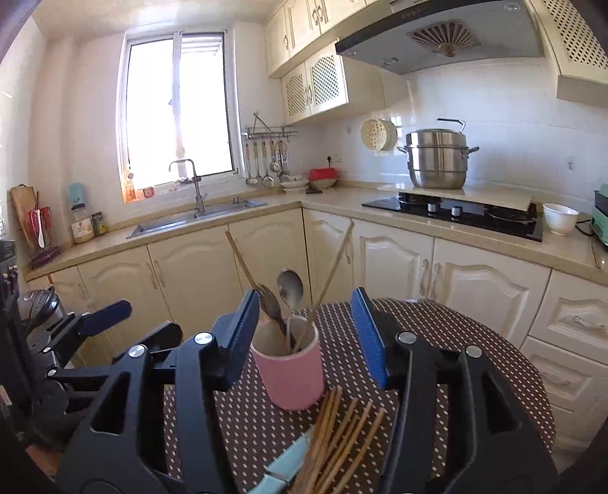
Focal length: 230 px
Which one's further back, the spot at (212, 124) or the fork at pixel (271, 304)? the spot at (212, 124)
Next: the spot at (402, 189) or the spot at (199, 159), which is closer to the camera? the spot at (402, 189)
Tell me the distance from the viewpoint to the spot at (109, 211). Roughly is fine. 1.2 meters
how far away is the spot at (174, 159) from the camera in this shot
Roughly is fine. 1.4 meters
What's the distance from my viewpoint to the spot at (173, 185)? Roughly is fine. 1.4 meters
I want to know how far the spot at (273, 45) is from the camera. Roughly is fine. 1.4 meters
